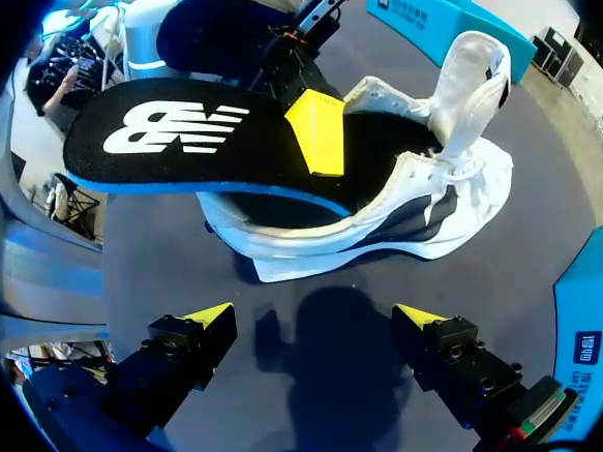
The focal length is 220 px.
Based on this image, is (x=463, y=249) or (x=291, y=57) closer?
(x=291, y=57)

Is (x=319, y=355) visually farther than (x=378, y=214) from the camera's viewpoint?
Yes

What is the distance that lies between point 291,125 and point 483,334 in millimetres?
255

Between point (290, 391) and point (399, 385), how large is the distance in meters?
0.104

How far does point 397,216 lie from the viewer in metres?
0.117

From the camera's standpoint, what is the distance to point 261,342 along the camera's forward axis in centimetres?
17.9

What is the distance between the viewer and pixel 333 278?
0.618 feet

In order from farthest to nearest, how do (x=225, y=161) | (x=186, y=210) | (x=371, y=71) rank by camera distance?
(x=371, y=71), (x=186, y=210), (x=225, y=161)

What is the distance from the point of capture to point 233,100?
0.253 feet

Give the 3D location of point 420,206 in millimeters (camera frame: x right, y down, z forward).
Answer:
(72, -12, 117)

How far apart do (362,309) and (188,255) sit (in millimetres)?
186

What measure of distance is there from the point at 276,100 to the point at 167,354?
0.119 m

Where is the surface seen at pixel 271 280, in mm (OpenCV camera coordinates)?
(-27, 49, 189)

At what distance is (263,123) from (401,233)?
106mm

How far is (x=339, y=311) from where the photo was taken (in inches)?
7.05

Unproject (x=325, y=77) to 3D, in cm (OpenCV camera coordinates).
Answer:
(3.3, -22.6, 27.3)

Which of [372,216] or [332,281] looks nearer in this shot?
[372,216]

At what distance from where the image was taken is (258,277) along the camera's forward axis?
19.8cm

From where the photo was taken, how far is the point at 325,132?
9.0 centimetres

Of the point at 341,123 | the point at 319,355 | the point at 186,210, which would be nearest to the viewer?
the point at 341,123

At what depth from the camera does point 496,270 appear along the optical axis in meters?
0.161

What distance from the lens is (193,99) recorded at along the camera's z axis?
0.064 metres

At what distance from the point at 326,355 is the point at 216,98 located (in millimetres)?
200
